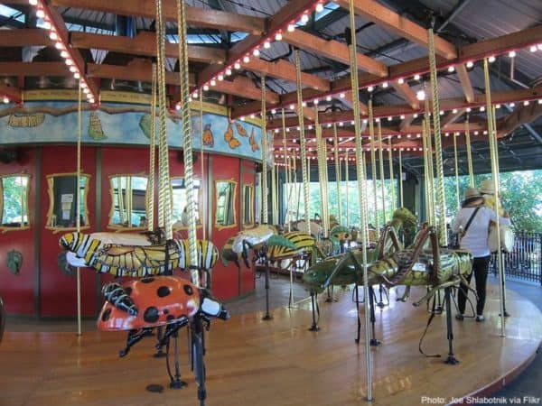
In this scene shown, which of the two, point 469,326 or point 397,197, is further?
point 397,197

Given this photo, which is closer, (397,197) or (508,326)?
(508,326)

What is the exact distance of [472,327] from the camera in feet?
15.4

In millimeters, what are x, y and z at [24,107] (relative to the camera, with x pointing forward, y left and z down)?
(6254, 3538, -1370)

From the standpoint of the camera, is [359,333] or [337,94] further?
[337,94]

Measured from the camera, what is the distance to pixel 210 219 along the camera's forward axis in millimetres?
7277

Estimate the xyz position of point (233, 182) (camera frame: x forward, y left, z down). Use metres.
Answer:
(7.74, 0.67, -0.36)

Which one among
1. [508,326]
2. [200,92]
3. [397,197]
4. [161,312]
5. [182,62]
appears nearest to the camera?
[161,312]

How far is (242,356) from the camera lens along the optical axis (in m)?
3.82

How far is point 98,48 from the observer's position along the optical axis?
15.5 feet

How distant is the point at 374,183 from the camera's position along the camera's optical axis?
766 cm

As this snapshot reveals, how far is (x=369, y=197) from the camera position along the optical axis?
68.3 feet

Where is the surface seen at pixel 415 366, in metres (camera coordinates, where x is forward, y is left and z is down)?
(3.53, -1.17, 1.33)

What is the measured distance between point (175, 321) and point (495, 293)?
6.10m

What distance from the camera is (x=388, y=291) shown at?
6.78 metres

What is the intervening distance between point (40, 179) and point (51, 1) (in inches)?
132

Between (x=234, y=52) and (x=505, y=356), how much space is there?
4.05 meters

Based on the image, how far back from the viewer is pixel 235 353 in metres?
3.92

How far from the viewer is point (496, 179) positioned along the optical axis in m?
5.21

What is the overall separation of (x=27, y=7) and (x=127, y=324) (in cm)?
665

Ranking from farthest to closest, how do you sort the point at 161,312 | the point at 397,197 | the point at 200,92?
the point at 397,197 > the point at 200,92 > the point at 161,312

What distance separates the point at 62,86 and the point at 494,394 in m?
6.40

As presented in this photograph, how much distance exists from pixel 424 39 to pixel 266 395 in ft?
12.7
